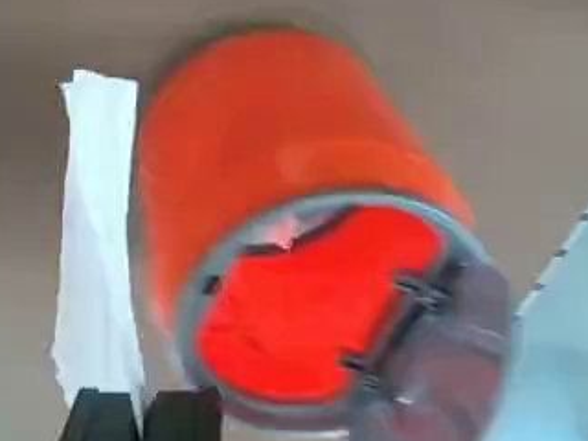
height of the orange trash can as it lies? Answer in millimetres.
204

